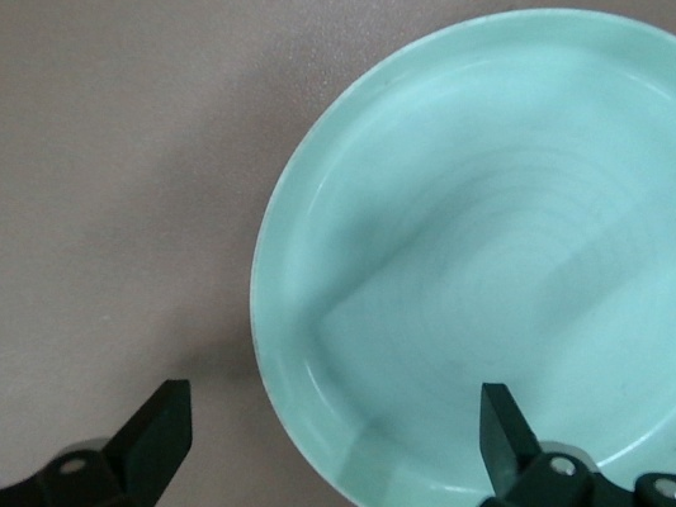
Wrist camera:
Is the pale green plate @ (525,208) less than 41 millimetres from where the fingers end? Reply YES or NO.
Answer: NO
